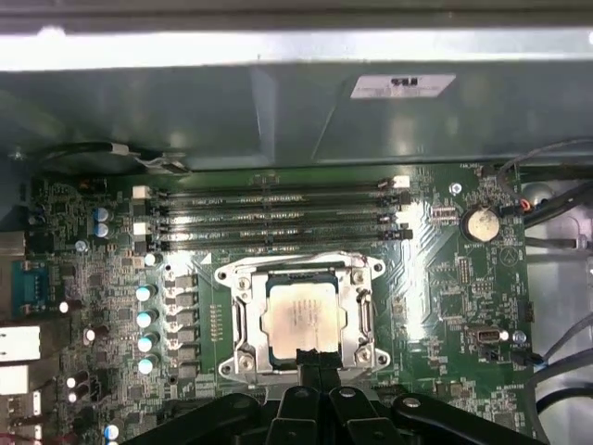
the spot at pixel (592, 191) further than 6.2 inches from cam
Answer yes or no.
Yes
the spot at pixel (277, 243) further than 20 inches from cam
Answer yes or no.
No
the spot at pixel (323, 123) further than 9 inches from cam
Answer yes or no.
No
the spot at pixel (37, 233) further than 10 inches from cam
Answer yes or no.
No
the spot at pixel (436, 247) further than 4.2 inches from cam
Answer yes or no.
Yes
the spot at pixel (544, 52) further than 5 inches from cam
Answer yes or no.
No
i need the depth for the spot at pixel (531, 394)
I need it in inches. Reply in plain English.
The spot at pixel (531, 394) sits about 8.8 inches away.
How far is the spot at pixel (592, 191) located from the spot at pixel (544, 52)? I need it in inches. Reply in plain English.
I'd say 8.5 inches.
